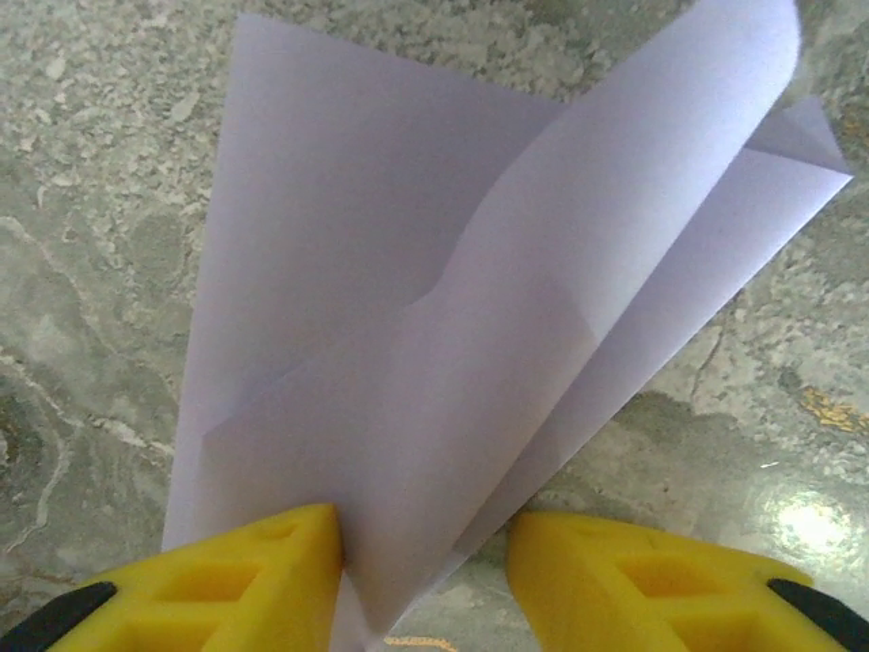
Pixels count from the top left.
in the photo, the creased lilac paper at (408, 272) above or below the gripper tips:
above
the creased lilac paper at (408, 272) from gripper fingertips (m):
0.046
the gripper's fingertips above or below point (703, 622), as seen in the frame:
above
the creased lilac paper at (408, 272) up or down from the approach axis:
up
